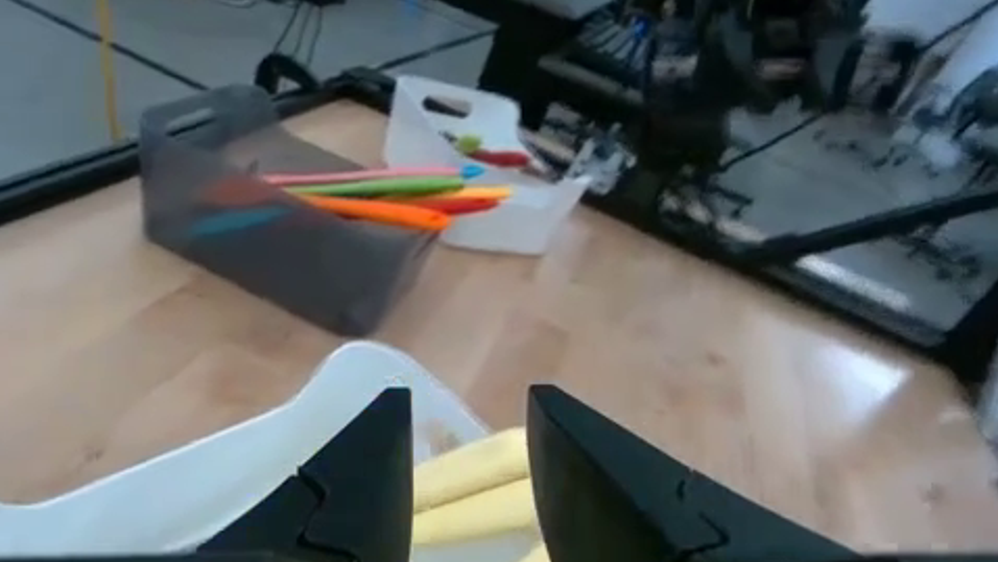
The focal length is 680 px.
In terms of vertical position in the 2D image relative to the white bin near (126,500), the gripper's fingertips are further up.
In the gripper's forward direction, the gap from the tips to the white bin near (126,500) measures 10.2 centimetres.
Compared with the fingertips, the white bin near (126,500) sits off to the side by 10.9 centimetres left.
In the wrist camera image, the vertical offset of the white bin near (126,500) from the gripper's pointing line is 9.6 centimetres down.
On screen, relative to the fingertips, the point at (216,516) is lower.
